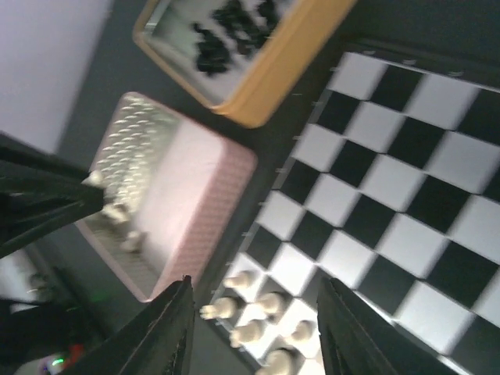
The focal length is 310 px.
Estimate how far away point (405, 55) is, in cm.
22.3
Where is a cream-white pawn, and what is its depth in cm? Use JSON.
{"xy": [247, 333], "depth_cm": 23.9}
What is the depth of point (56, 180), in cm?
17.9
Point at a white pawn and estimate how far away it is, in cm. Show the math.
Location: (224, 308)
Edge pixels: (218, 299), (219, 318)
Span in the image = √((219 - 218)² + (318 - 299)²) = 19 px
True span ≈ 1.6 cm
Distance from the camera = focal length · true span / span in the image = 310 · 1.6 / 19 = 26.1 cm
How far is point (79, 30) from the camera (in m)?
0.546
